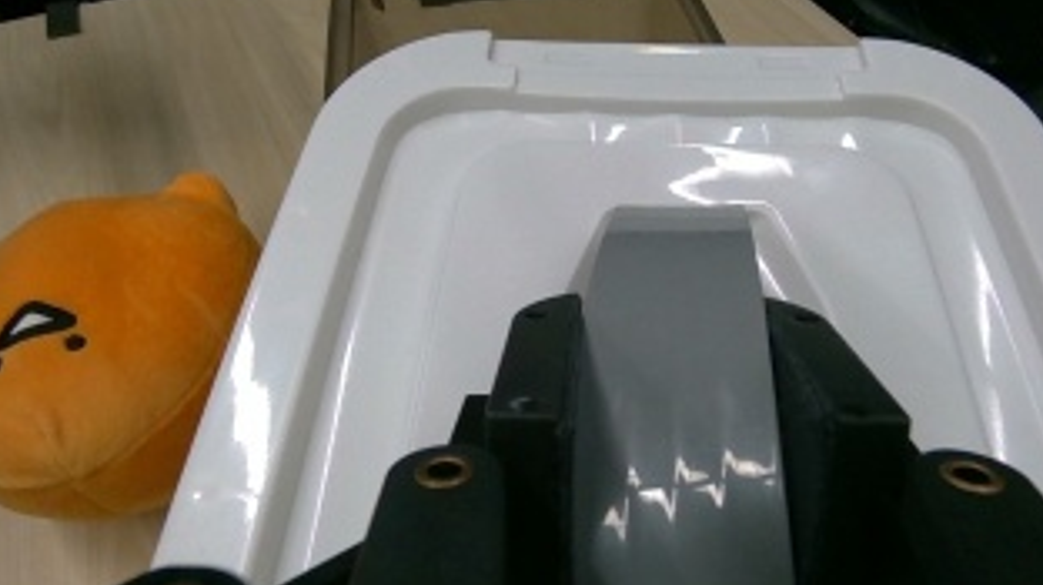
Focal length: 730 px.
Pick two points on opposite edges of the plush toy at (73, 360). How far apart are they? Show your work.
Real size ≈ 12.3 cm
Edge pixels: (20, 508), (132, 200)
Size in pixels = √((132 - 20)² + (508 - 200)²) = 328 px
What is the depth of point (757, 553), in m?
0.074
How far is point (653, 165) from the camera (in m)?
0.163
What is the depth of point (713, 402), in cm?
8.4
